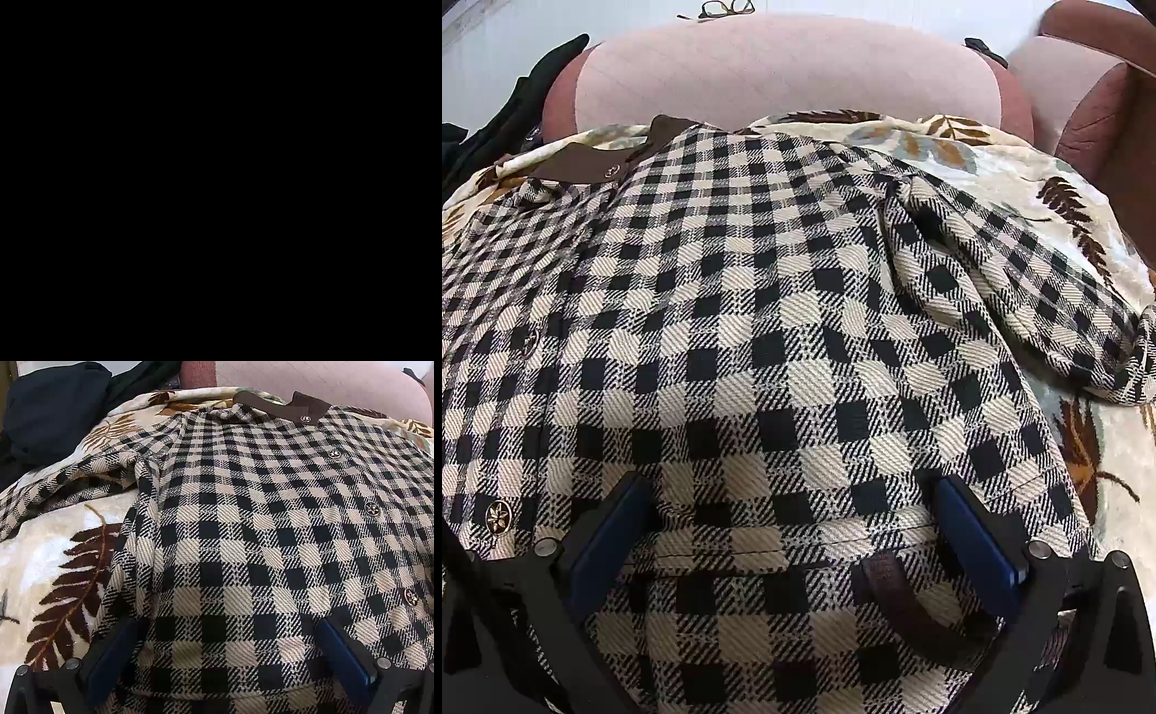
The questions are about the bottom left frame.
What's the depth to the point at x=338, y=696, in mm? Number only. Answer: 66
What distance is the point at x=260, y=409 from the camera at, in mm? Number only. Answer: 264
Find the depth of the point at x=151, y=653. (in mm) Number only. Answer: 93
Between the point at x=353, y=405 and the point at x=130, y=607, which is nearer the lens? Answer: point at x=130, y=607
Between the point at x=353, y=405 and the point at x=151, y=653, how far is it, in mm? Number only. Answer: 595
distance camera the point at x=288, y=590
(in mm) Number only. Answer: 107
